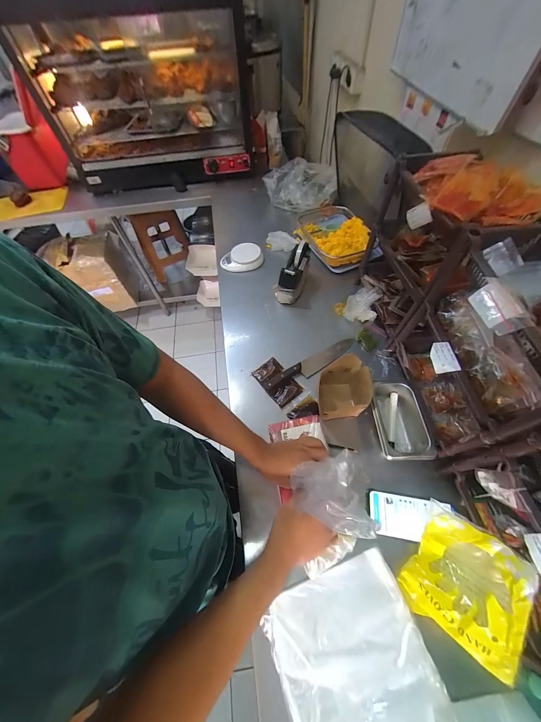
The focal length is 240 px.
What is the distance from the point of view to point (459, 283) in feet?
1.520

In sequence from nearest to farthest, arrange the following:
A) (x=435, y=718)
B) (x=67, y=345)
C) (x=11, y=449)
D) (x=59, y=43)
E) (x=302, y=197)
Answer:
(x=11, y=449)
(x=67, y=345)
(x=435, y=718)
(x=302, y=197)
(x=59, y=43)

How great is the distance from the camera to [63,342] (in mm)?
199

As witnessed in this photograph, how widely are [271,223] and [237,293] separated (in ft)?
1.545

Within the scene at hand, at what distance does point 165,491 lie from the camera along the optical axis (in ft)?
0.900

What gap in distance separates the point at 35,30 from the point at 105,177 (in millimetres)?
604

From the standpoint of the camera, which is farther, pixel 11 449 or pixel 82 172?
pixel 82 172

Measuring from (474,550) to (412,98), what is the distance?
114.1cm

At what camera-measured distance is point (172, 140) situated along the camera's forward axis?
133.8 centimetres

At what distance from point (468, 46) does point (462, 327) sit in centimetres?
72.0

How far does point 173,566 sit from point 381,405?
20.74 inches

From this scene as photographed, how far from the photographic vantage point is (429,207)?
1.483 feet

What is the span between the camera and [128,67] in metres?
1.066

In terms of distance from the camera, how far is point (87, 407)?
199mm

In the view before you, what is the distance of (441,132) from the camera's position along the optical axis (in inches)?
24.97

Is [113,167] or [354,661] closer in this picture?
[354,661]

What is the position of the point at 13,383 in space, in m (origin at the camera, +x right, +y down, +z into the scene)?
(-0.168, 0.015, 0.160)

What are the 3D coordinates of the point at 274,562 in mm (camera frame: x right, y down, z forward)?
(5, 274, 332)

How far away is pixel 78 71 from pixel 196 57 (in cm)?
60.7

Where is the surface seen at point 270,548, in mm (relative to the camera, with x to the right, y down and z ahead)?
(0, 266, 347)

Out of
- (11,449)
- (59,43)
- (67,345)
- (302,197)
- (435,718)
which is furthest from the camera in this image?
(59,43)

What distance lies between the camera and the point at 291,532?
1.136 ft

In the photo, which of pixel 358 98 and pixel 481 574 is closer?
pixel 481 574
